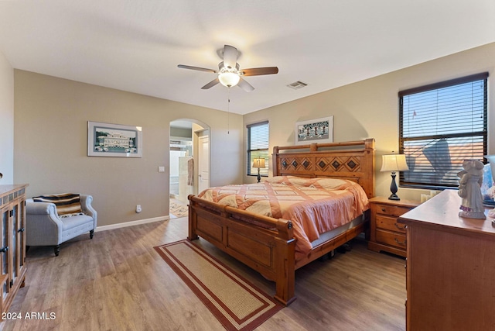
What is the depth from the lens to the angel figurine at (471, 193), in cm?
109.6
